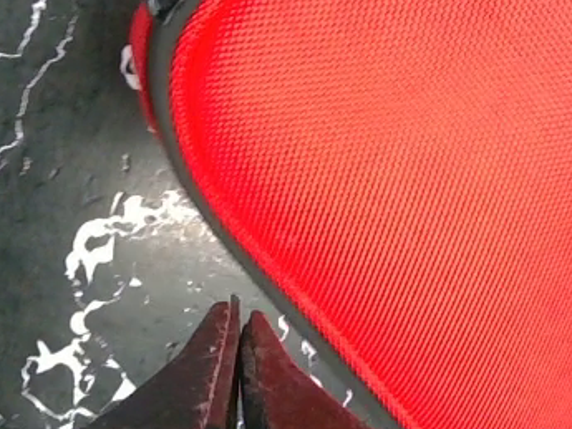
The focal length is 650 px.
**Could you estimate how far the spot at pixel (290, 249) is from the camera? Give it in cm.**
16.7 centimeters

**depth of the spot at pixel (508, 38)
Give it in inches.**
6.3 inches

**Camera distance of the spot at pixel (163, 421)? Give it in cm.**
7.7 centimeters

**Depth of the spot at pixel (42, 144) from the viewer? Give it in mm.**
234 millimeters

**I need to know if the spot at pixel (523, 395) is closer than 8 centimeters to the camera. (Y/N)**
N

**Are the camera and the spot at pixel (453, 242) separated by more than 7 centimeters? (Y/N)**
Y

